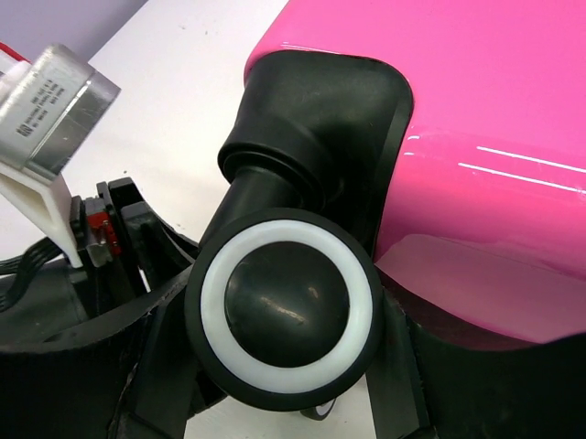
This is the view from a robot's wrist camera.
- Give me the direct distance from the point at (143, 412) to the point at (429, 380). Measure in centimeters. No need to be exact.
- Approx. 6 cm
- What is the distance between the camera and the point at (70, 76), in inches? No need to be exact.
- Approx. 5 in
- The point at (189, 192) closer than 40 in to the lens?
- Yes
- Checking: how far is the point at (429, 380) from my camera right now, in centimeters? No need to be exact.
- Approx. 7 cm
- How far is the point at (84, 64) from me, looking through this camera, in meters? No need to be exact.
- Approx. 0.13 m
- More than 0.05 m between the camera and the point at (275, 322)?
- Yes
